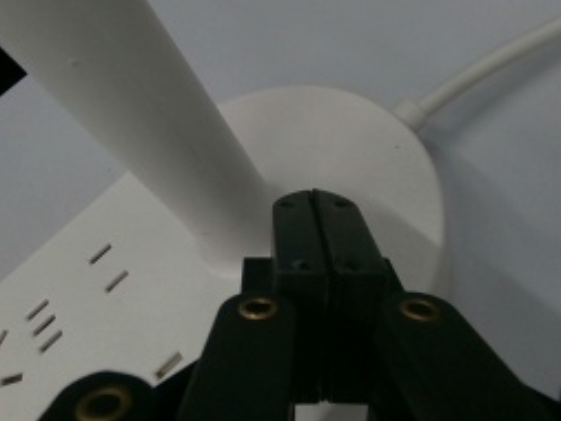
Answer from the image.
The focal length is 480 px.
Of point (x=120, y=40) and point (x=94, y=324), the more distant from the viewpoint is point (x=94, y=324).
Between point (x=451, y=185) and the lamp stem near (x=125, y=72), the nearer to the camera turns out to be the lamp stem near (x=125, y=72).
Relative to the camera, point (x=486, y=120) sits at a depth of 16.0 centimetres.
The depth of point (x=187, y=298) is 12.6 centimetres.
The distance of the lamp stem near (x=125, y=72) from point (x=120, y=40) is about 0.5 centimetres.
